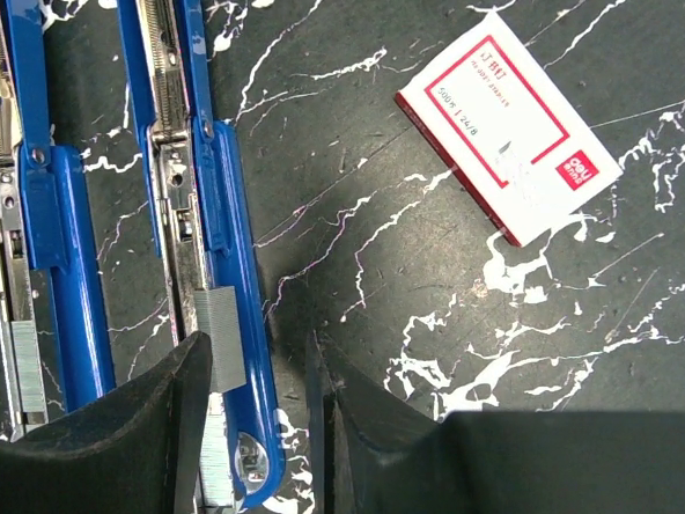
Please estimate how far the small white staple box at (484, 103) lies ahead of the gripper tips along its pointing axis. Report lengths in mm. Approximately 67 mm.
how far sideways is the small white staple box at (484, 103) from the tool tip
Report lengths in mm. 75 mm right to line up with the small white staple box at (484, 103).
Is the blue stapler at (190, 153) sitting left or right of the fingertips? Hmm, left.
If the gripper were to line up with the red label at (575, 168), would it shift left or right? Right, I think.
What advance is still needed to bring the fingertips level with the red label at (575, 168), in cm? 4.9 cm forward.
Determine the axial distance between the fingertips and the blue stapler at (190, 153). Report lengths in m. It's 0.056 m.
